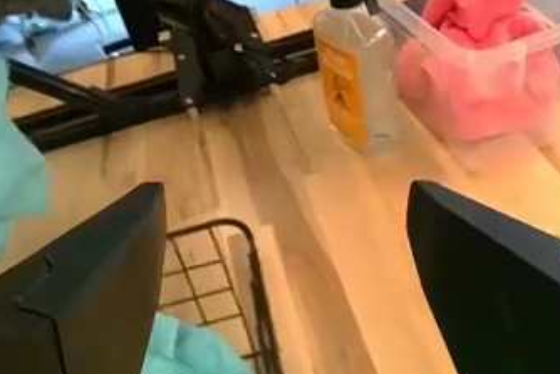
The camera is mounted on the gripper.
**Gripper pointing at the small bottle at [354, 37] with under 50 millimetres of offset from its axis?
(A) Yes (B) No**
B

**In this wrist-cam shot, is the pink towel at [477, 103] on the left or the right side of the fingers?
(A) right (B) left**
A

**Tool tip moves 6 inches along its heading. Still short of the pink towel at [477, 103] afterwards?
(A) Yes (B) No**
A

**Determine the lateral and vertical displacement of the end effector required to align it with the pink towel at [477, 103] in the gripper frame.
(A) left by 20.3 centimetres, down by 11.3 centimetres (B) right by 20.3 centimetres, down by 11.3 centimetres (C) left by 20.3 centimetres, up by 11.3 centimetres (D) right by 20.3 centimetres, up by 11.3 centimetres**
B

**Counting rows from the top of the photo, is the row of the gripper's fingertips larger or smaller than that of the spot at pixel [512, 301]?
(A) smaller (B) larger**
A

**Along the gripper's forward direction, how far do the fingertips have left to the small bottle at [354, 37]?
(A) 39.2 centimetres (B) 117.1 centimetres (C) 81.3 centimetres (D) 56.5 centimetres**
A

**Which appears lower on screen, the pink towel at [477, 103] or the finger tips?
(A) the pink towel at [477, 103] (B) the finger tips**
B

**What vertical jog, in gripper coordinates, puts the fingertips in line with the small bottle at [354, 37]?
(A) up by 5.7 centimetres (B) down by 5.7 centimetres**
B

